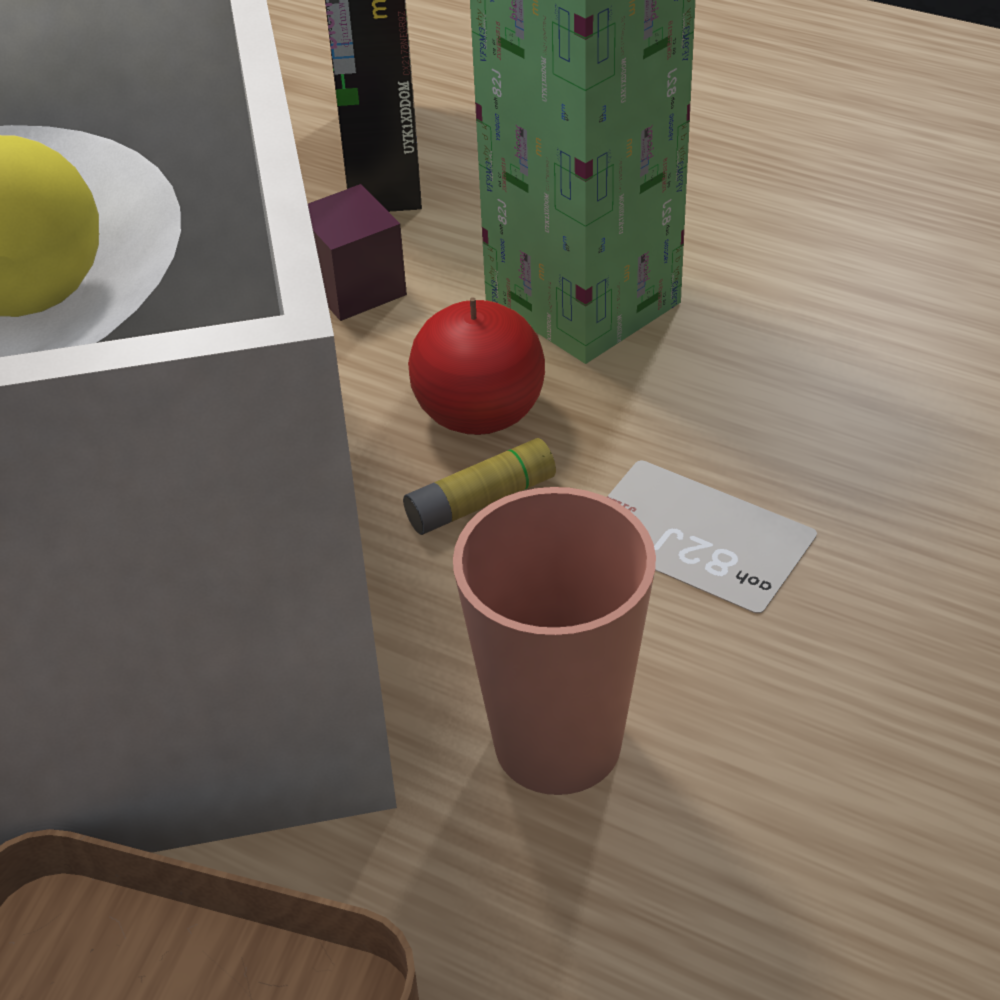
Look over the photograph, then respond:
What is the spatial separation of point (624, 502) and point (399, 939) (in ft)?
0.789

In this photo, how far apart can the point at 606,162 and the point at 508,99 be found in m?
0.051

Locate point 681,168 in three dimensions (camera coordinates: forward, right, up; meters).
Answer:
(0.767, 0.081, 0.148)

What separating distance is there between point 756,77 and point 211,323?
37.7 centimetres

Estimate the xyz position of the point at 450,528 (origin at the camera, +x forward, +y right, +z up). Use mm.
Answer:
(722, -21, -12)

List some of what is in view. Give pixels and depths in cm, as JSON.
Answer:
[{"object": "battery", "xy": [479, 486], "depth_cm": 71.6}, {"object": "card", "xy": [713, 536], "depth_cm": 71.2}]

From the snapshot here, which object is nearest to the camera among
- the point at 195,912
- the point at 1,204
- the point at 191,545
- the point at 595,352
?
the point at 191,545

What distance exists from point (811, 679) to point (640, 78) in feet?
0.847

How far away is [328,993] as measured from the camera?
0.566m

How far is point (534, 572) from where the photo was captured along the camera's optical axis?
61.2cm

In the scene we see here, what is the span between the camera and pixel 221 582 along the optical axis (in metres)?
0.524

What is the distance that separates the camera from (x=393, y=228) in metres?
0.807

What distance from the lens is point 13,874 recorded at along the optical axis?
0.593 metres

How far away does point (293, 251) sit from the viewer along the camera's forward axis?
0.495 m

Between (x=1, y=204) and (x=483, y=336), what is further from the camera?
(x=483, y=336)

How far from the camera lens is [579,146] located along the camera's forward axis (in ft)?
2.342

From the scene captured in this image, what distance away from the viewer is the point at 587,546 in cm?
60.3

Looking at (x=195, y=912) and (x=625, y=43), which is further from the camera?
(x=625, y=43)
